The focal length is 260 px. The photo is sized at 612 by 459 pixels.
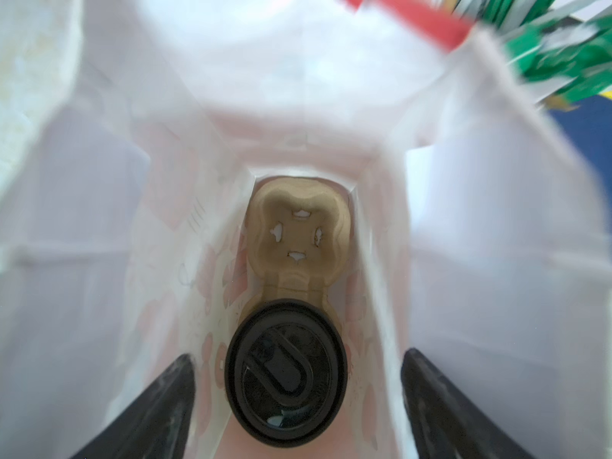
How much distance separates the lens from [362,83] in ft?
0.281

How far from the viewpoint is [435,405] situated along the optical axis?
0.257 feet

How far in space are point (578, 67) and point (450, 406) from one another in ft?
0.460

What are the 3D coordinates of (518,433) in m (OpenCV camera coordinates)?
(0.061, 0.055, 0.078)

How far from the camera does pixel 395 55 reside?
0.239ft

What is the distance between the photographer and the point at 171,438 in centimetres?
8.2

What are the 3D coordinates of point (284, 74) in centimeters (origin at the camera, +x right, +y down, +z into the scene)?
(-0.8, -5.1, 8.7)

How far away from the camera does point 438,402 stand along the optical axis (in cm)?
7.7

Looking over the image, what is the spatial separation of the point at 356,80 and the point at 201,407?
0.205 m

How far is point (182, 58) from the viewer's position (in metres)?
0.079

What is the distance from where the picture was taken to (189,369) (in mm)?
92

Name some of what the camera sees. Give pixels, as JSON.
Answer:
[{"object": "brown cup carrier", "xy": [300, 230]}]

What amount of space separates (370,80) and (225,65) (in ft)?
0.160

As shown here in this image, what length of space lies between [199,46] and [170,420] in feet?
0.355

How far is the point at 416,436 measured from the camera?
9.1 cm
